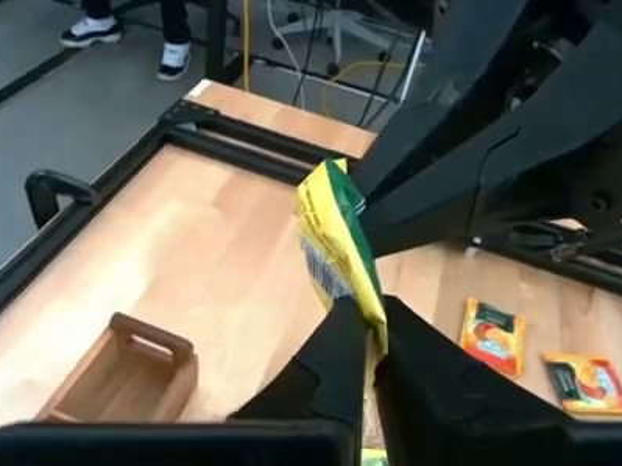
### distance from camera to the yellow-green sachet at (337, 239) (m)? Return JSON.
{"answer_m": 0.11}

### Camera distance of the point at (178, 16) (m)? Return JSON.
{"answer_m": 2.30}

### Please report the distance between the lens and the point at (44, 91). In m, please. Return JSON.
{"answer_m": 2.13}

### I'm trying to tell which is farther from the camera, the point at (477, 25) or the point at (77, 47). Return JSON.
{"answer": "point at (77, 47)"}

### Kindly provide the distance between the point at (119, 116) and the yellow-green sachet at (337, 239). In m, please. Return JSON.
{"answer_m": 2.18}

